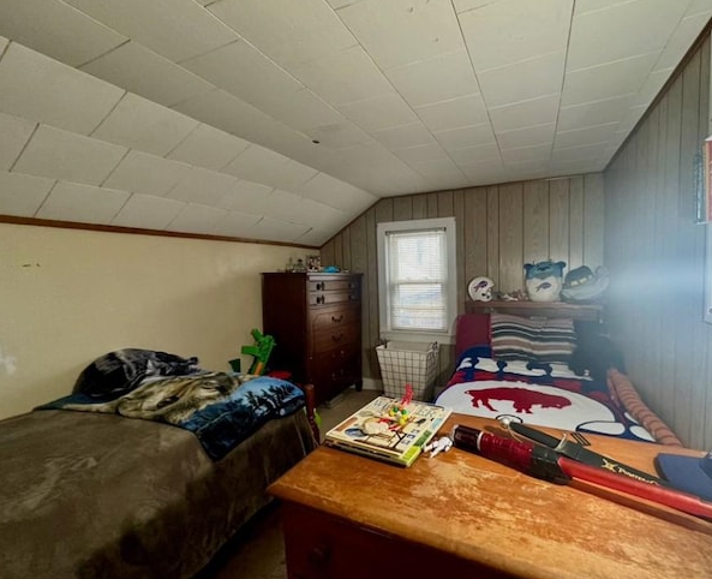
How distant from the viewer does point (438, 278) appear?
3654 millimetres

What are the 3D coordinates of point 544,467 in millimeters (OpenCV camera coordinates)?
(437, 413, 785)

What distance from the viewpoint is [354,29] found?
1.21 m

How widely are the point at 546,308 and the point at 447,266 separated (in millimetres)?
1021

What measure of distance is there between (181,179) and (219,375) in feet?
4.12

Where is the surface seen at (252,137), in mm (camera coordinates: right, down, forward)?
(-627, -925, 2091)

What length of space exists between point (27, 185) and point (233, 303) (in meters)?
1.58

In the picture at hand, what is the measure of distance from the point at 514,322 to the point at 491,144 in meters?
1.45

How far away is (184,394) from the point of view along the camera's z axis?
1783 mm

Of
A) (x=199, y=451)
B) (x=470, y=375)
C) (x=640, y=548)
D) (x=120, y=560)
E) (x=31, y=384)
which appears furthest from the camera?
(x=470, y=375)

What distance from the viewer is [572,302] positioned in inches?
115

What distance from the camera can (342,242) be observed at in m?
4.07

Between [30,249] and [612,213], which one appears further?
[612,213]

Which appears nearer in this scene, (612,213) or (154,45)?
(154,45)

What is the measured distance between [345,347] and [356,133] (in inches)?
87.0

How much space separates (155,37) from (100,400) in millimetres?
1759

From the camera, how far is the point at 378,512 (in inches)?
27.3

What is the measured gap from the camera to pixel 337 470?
846 millimetres

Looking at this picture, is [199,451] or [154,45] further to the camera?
[199,451]

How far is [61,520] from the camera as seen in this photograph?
104 cm

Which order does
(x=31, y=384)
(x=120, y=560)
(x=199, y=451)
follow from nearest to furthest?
(x=120, y=560), (x=199, y=451), (x=31, y=384)

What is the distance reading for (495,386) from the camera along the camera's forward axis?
85.7 inches

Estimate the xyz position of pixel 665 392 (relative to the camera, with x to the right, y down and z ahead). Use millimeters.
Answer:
(1484, 492, 1615)
